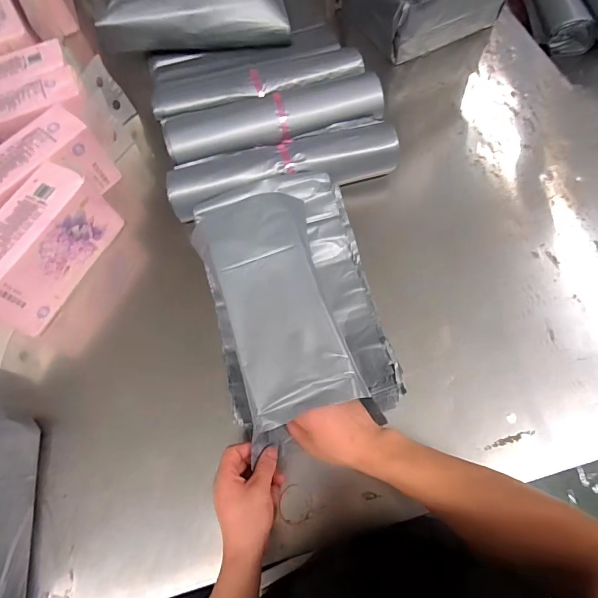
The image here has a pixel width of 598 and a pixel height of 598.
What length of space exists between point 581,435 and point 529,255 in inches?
11.63

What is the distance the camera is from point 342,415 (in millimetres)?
454

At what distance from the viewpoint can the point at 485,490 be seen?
382 mm

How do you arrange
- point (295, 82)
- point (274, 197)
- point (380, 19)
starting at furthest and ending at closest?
1. point (380, 19)
2. point (295, 82)
3. point (274, 197)

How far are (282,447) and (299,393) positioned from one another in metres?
0.101

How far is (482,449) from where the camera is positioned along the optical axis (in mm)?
531

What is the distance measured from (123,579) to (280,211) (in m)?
0.522

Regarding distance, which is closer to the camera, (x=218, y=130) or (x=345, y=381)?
(x=345, y=381)

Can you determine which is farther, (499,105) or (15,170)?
(499,105)

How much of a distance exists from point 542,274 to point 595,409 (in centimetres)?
22.4

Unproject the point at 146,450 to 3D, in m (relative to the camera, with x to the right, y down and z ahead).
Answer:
(-0.213, 0.212, 0.538)

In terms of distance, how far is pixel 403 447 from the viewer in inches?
16.90

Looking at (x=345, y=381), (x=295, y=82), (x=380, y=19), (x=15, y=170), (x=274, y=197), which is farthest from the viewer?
(x=380, y=19)

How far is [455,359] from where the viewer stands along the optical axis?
0.580m

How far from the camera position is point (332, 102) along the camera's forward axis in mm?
721

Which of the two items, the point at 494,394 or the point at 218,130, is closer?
the point at 494,394

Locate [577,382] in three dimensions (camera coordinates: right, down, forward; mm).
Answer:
(413, 124, 569)

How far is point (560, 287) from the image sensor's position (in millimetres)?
631

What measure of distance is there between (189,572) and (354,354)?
0.352 metres

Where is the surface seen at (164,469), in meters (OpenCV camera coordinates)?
(-0.188, 0.238, 0.534)

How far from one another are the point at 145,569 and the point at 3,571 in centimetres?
16.2

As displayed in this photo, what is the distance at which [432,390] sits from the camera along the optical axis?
1.838ft

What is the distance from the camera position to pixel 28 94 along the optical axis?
0.694 metres
